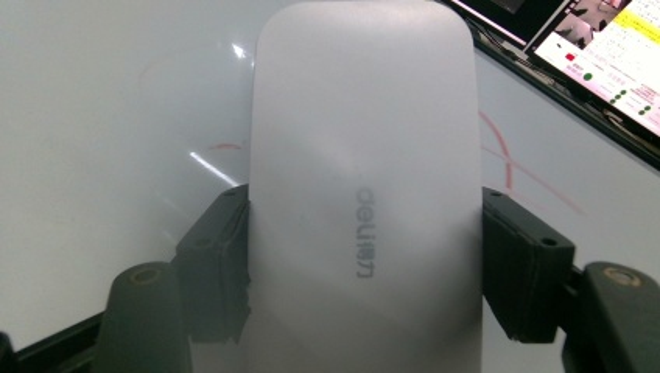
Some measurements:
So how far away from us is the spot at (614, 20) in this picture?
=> It's roughly 124.0 centimetres from the lens.
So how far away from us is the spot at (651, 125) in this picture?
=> It's roughly 132.0 centimetres from the lens.
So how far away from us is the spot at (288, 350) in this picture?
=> It's roughly 8.6 centimetres from the lens.
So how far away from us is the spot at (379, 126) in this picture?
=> It's roughly 8.6 centimetres from the lens.
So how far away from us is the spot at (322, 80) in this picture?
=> It's roughly 8.8 centimetres from the lens.
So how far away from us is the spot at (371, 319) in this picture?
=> It's roughly 8.5 centimetres from the lens.
